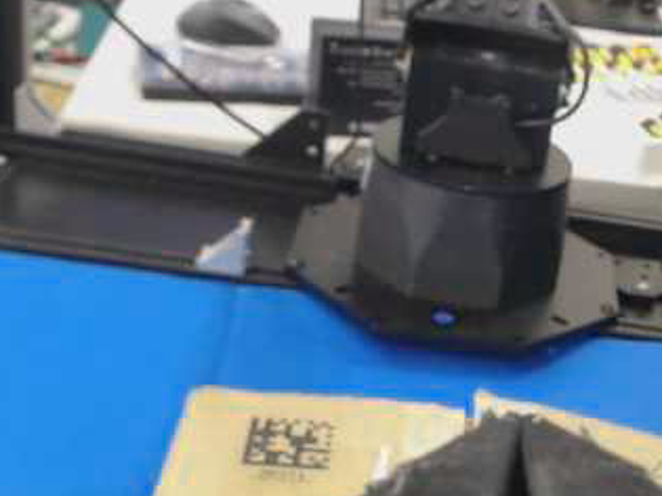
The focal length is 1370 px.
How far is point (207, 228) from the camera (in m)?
0.881
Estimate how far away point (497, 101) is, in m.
0.739
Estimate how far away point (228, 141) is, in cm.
106.0
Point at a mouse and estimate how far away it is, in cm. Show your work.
Position in the image: (225, 22)
Edges: (179, 21), (272, 21)
Size in pixels = 272 - 179 = 93 px
True size ≈ 8.3 cm
Distance = focal length × true size / size in pixels = 1370 × 8.3 / 93 = 122.3 cm
